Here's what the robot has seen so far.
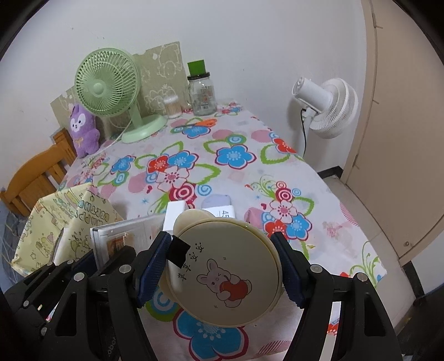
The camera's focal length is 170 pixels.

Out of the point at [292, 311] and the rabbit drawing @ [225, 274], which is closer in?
the rabbit drawing @ [225, 274]
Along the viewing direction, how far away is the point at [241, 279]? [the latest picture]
around 0.086 m
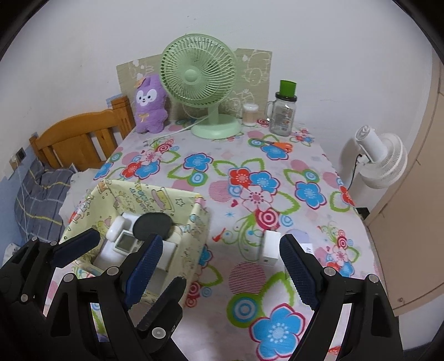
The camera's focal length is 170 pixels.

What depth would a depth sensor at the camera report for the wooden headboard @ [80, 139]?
around 0.645 m
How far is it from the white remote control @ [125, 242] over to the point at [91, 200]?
around 0.094 m
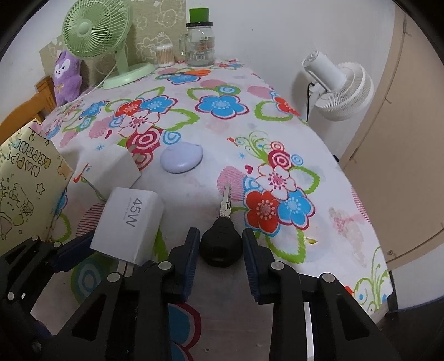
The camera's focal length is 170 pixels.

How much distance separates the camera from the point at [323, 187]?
around 0.158 m
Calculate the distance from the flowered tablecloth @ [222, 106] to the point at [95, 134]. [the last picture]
around 0.208 m
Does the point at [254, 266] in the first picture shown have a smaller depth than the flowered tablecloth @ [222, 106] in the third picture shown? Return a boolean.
true
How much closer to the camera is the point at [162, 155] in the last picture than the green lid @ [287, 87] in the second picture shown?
0.249 m
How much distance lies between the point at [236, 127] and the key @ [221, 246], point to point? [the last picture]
around 0.154 m
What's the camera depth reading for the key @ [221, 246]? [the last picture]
around 0.111 m
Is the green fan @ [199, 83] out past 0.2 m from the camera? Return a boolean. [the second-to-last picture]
true
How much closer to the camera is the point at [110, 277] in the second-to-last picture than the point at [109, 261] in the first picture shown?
0.038 m
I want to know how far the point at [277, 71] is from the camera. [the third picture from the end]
around 0.578 m
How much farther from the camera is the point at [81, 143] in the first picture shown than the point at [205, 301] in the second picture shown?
0.247 m
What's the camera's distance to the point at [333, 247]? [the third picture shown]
around 0.121 m
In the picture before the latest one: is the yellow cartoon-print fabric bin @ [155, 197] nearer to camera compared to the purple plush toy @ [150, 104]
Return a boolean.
true
